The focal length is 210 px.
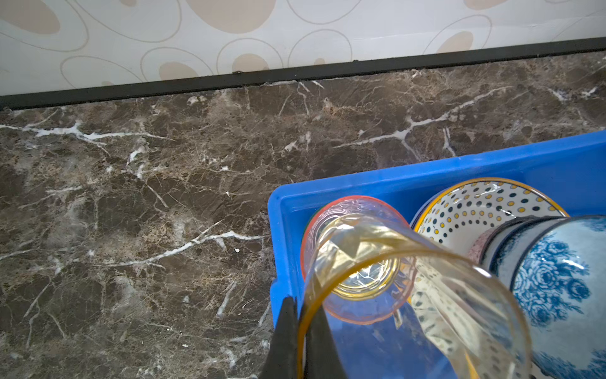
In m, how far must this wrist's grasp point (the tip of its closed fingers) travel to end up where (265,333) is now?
0.211

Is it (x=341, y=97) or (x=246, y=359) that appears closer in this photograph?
(x=246, y=359)

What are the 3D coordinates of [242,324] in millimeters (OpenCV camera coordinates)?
(-72, 158, 265)

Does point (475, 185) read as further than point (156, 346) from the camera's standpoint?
No

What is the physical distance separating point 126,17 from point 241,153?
0.192 meters

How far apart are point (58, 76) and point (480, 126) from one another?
624 mm

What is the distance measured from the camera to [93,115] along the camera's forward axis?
0.306 meters

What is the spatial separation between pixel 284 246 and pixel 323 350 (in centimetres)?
12.4

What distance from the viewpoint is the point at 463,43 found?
345 millimetres

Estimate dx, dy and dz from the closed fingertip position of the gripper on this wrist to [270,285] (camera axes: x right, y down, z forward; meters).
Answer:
(-0.038, 0.065, 0.180)

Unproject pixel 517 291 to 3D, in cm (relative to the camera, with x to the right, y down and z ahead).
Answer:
(20.5, 8.9, 19.9)

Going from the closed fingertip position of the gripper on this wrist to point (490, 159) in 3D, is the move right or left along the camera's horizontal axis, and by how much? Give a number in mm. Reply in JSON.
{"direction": "right", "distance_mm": 181}

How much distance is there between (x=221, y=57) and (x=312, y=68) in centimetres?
14.0

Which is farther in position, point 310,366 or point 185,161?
point 185,161

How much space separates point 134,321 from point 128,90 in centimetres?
30.8

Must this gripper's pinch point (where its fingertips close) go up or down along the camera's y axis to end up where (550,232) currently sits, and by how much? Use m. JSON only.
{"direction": "up", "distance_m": 0.022}

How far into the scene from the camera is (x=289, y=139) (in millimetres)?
305

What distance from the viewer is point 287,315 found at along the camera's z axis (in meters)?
0.080

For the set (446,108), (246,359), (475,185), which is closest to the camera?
(475,185)

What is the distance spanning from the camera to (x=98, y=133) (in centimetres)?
30.2

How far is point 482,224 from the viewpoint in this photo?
253 mm

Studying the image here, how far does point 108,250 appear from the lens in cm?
27.7

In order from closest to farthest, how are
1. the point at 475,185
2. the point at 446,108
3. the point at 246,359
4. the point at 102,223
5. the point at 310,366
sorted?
the point at 310,366 → the point at 475,185 → the point at 246,359 → the point at 102,223 → the point at 446,108

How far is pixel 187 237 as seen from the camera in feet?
0.922

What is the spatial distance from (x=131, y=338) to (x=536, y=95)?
64.6cm

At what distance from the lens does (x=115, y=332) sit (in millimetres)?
262

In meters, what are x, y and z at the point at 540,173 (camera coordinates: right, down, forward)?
(0.313, -0.019, 0.275)
